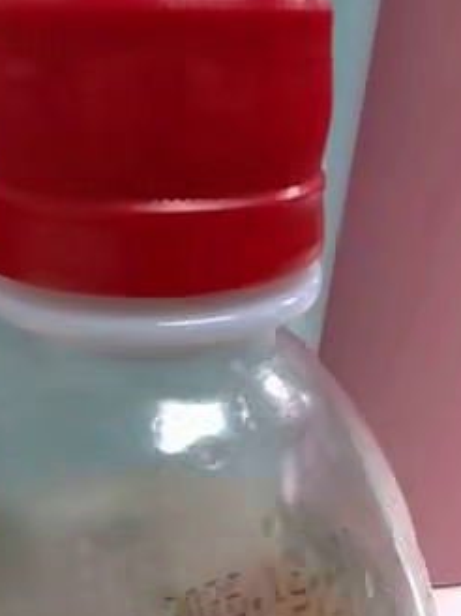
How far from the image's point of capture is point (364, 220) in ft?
0.790

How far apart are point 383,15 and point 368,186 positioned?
0.046 metres

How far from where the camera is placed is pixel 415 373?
253 mm

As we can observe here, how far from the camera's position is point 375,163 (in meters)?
0.233

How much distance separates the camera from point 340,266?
0.251m

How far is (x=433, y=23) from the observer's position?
0.214 metres

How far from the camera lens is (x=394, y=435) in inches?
10.43

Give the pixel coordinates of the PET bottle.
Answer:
[148,570]

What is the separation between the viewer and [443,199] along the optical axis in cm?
23.0

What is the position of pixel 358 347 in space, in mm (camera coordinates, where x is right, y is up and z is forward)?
(43, -14, 257)

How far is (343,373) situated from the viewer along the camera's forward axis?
264mm

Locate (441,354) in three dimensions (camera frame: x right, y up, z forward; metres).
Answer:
(0.068, -0.016, 0.249)
